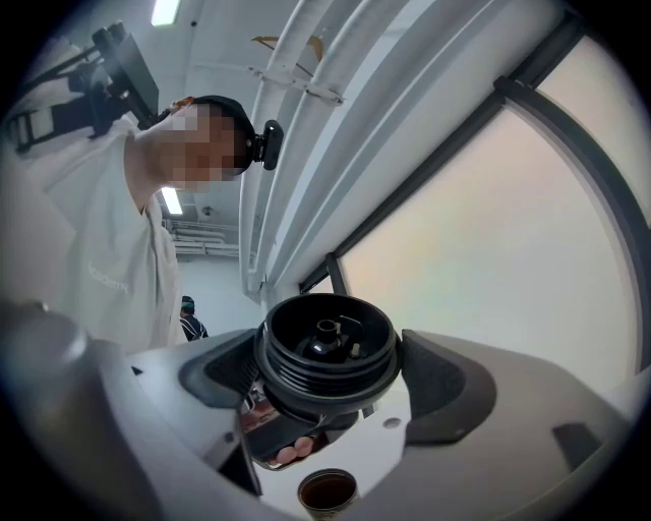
### From the camera's point of view, which is nearer: point 380,188 or point 242,207?
Point 380,188

### From the camera's point of view, which is nearer: point 348,239 or point 261,295?
Point 348,239

### From the camera's point of view, which is nearer: point 217,266 or point 296,233?
Point 296,233

### How far is point 298,285 from me, looking through this camera?
2.18 m

